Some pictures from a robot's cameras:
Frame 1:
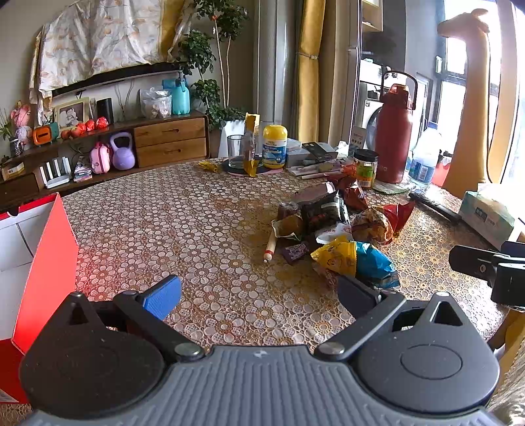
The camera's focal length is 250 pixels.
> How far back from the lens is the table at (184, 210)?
Approximately 0.44 m.
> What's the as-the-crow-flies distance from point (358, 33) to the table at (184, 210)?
Approximately 1.57 m.
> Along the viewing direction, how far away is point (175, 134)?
Approximately 1.49 m.
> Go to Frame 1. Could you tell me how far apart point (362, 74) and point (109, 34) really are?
Approximately 1.80 m.
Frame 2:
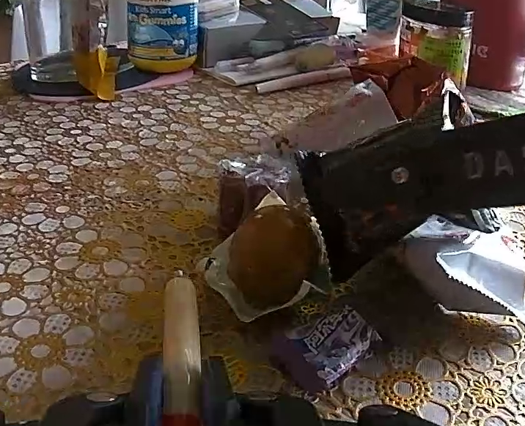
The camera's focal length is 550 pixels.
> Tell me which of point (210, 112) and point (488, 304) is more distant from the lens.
Point (210, 112).
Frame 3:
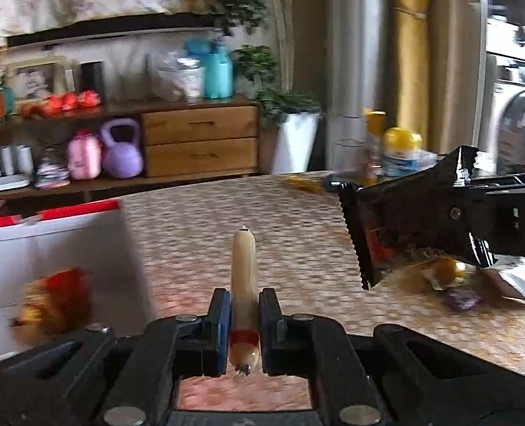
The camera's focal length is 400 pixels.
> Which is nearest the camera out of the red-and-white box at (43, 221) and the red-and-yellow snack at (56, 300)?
The red-and-yellow snack.
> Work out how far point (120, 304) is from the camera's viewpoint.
Approximately 0.38 m.
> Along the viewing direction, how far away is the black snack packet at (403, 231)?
Approximately 0.18 m.
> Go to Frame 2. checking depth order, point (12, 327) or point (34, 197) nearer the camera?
Point (12, 327).
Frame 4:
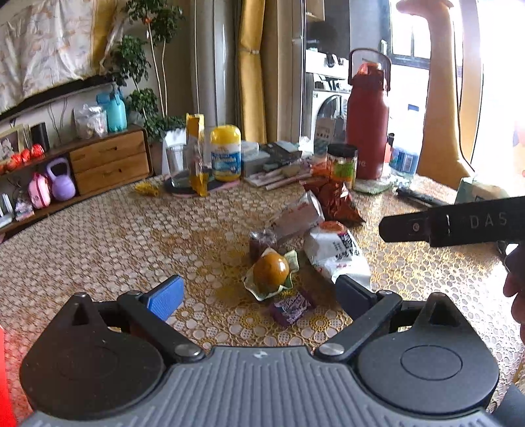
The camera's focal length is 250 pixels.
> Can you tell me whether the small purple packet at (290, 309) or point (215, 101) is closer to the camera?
The small purple packet at (290, 309).
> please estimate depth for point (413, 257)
Approximately 0.29 m.
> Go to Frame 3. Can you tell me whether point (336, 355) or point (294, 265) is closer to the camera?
Point (336, 355).
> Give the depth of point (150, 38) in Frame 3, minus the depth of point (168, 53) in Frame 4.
0.47 m.
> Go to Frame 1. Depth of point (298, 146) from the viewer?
Approximately 0.63 m.
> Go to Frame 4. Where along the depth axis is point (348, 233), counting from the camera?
Approximately 0.28 m.
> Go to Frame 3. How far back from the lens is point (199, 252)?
Approximately 0.50 m.
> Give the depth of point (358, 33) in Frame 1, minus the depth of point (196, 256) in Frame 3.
0.66 m.
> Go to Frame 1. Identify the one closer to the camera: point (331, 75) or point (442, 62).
Point (331, 75).
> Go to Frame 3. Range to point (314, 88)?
Approximately 1.90 m.
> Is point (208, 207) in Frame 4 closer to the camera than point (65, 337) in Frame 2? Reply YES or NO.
NO.
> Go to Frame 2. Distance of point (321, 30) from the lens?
Approximately 0.51 m.
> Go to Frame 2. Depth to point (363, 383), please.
Approximately 0.18 m.
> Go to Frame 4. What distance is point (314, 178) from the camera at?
Approximately 0.51 m.
